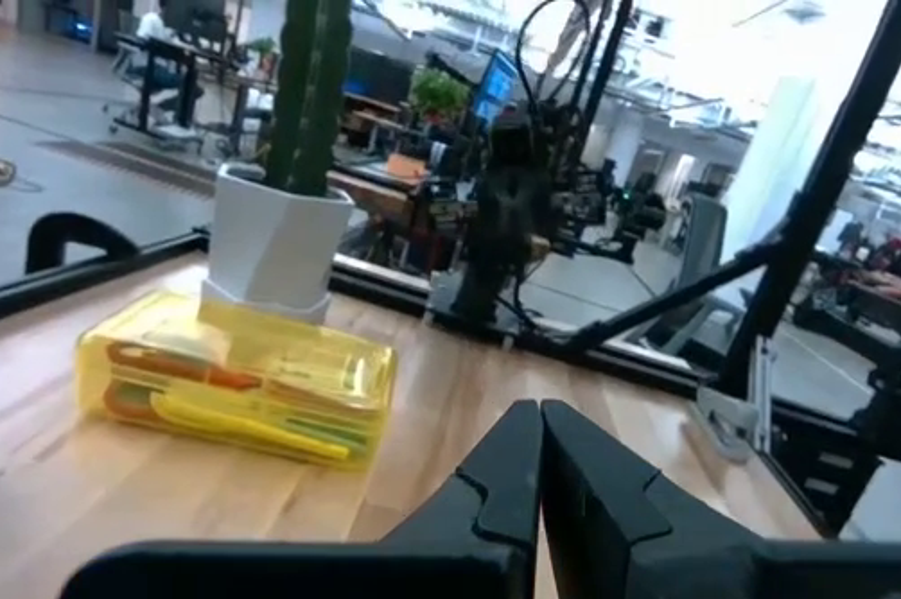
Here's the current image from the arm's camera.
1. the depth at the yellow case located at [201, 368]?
Roughly 382 mm
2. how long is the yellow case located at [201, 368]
Roughly 200 mm
